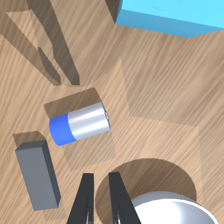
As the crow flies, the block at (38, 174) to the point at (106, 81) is 0.137 m.
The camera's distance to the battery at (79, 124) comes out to 0.181 m.
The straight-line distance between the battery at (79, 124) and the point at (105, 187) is 0.113 m.
